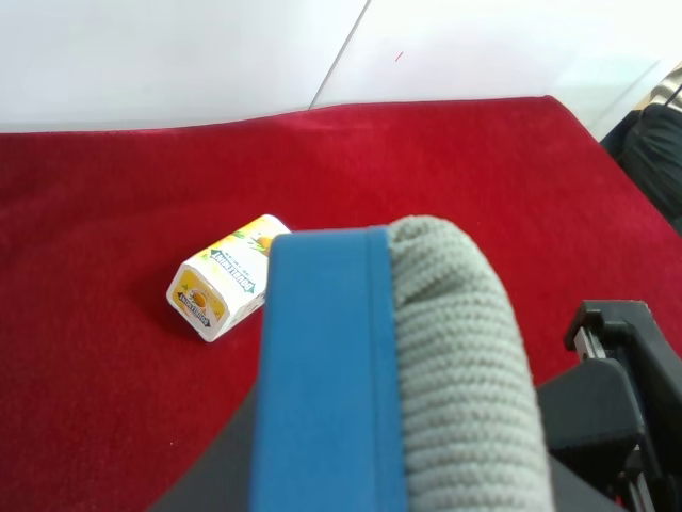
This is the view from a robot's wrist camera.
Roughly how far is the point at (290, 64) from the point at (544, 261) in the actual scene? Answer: Around 290 mm, point to point.
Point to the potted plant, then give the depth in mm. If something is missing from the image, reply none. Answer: none
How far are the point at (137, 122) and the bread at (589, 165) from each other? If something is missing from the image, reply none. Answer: none
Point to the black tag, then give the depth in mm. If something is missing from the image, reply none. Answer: none
